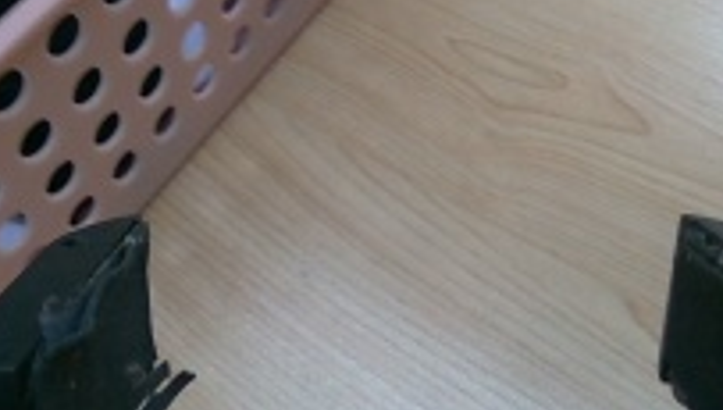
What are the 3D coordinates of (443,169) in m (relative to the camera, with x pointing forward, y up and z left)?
(0.208, 0.009, -0.022)

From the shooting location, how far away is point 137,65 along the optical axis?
0.167 meters

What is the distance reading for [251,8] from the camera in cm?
19.8

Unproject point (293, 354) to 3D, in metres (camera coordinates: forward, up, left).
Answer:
(0.184, -0.036, 0.016)

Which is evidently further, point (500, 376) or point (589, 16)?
point (589, 16)

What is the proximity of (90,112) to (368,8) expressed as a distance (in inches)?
4.06

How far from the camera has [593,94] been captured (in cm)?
21.9

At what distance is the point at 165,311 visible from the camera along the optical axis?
0.189 metres

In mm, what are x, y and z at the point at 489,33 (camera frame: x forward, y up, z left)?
(230, 50, -38)

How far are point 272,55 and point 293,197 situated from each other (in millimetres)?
44

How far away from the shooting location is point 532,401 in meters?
0.178

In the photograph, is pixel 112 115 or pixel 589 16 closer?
pixel 112 115

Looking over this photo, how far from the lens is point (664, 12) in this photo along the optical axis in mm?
233

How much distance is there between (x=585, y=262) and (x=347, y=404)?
69 mm

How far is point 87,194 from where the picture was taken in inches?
6.87

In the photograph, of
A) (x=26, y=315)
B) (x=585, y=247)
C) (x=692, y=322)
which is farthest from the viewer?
(x=585, y=247)

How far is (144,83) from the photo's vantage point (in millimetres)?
180

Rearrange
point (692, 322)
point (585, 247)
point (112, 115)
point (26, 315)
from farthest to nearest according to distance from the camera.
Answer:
1. point (585, 247)
2. point (112, 115)
3. point (692, 322)
4. point (26, 315)

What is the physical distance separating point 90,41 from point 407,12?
0.112 meters

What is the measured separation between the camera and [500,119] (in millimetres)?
216

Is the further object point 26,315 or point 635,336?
point 635,336

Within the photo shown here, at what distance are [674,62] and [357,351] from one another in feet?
0.409

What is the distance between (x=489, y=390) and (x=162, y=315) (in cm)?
8.1
